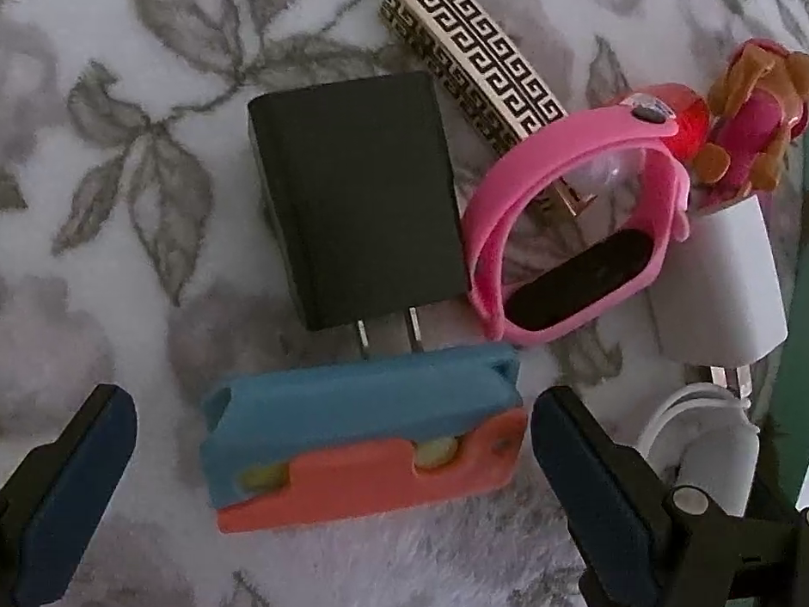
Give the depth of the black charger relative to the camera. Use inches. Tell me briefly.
It's 4.2 inches away.
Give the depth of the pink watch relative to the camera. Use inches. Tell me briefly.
It's 4.8 inches away.
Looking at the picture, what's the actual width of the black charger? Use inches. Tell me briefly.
About 1.5 inches across.
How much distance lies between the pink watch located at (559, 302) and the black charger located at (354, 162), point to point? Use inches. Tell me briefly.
Straight line: 2.5 inches.
